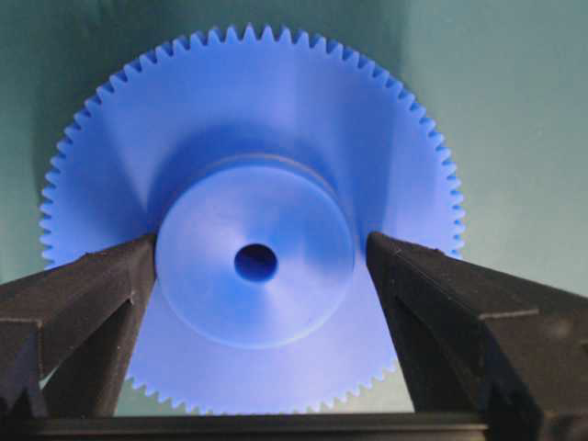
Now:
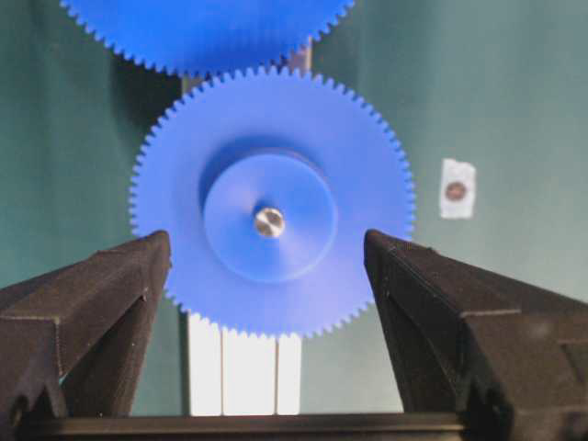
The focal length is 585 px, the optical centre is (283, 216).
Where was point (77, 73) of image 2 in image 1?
out of view
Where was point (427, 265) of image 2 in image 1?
on the gripper
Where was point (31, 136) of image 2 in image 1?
out of view
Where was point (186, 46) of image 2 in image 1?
out of view
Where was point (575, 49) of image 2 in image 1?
out of view
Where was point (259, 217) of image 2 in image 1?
moved
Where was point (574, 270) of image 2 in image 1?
hidden
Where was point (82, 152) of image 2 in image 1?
out of view
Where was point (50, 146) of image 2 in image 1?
out of view
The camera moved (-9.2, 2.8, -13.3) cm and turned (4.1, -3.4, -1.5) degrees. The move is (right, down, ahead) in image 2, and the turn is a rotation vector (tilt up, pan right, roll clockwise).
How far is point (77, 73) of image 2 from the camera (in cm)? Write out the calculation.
Same point in image 1: out of view, so can't triangulate
Estimated depth: about 30.4 cm
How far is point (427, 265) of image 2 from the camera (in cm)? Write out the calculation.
Same point in image 1: it moves with the camera, so can't triangulate
Estimated depth: about 12.6 cm
